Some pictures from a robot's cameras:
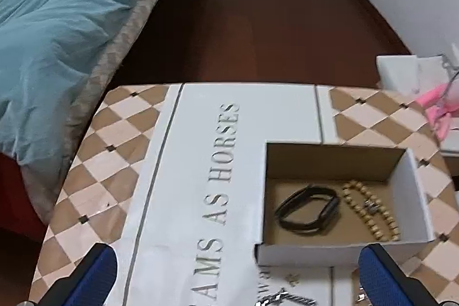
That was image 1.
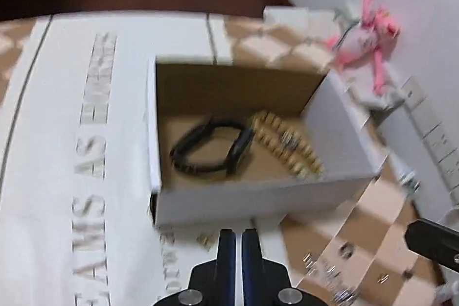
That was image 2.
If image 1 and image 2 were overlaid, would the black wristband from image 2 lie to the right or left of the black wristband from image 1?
left
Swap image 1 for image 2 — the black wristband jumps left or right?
left
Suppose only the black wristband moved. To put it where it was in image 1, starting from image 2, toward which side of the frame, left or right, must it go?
right
